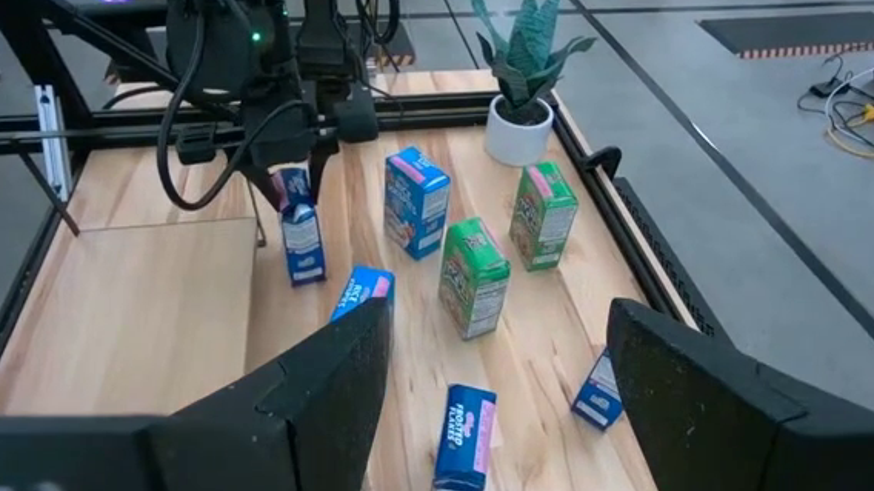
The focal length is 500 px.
- tcp to the green cereal box at pixel <474, 276> along the approach axis, how far
Roughly is fine.
- Measured along the approach axis, the fingertips are short of the green cereal box at pixel <474, 276> by 14 in.
